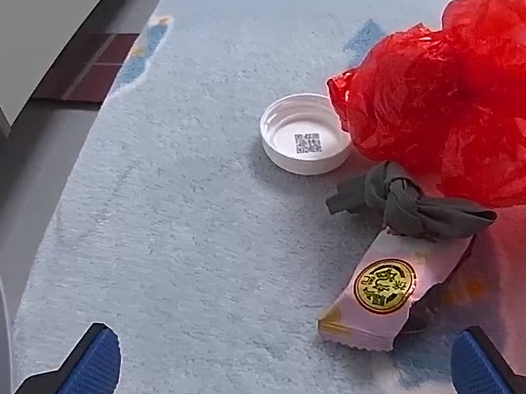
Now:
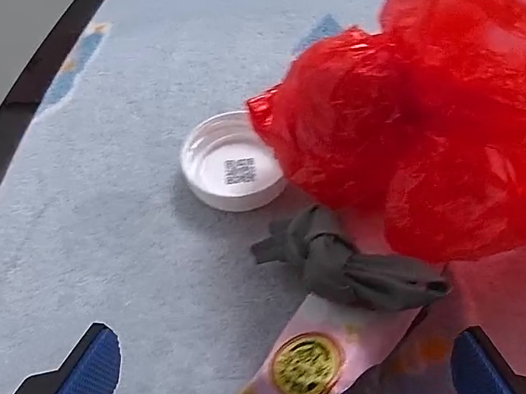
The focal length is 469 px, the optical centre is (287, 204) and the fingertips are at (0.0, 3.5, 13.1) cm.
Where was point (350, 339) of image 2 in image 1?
[419, 262]
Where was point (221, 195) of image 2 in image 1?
[297, 160]
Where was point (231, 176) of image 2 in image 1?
[301, 147]
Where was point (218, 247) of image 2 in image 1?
[295, 203]
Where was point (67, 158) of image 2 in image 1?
[147, 129]
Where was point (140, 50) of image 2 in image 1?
[205, 41]
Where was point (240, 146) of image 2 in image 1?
[306, 123]
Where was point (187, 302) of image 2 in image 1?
[270, 246]
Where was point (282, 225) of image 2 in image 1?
[355, 180]
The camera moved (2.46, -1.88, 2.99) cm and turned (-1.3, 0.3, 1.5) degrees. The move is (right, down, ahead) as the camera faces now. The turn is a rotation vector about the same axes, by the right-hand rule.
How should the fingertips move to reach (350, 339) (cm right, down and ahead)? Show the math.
Match in image 1: (419, 262)
Lens distortion: small
With the camera's turn undone = (419, 262) rotated by (1.3, -0.3, -1.5) degrees = (417, 248)
Parallax in y = 248 - 339 = -91 px
Pixels from centre = 248 - 204 = 44 px
Depth = (focal length × move down - pixels from centre × move ahead) / parallax = (469 × (-1.88) - 44 × 2.99) / (-91) = (-881.72 - 131.56) / (-91) = -1013.28 / (-91) = 11.1 cm
Right of the camera = (x - centre x) × depth / focal length = (350 - 287) × 11.1 / 469 = 1.5 cm
Down from the camera = (y - centre y) × depth / focal length = (339 - 204) × 11.1 / 469 = 3.2 cm
Offset = (right, down, depth) - fingertips = (1.5, 3.2, 11.1) - (0.0, 3.5, 13.1) = (1.5, -0.3, -2.0) cm
Between the fingers? yes
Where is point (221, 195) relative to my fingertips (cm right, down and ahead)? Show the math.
Match in image 1: (297, 160)
Lens distortion: small
With the camera's turn undone = (297, 160) rotated by (1.3, -0.3, -1.5) degrees = (293, 149)
Parallax in x = 293 - 221 = 72 px
Pixels from centre = 293 - 287 = 6 px
Depth = (focal length × move right - pixels from centre × move ahead) / parallax = (469 × 2.46 - 6 × 2.99) / 72 = (1153.74 - 17.94) / 72 = 1135.8 / 72 = 15.8 cm
Right of the camera = (x - centre x) × depth / focal length = (221 - 287) × 15.8 / 469 = -2.2 cm
Down from the camera = (y - centre y) × depth / focal length = (195 - 204) × 15.8 / 469 = -0.3 cm
Offset = (right, down, depth) - fingertips = (-2.2, -0.3, 15.8) - (0.0, 3.5, 13.1) = (-2.2, -3.8, 2.7) cm
Between the fingers? no
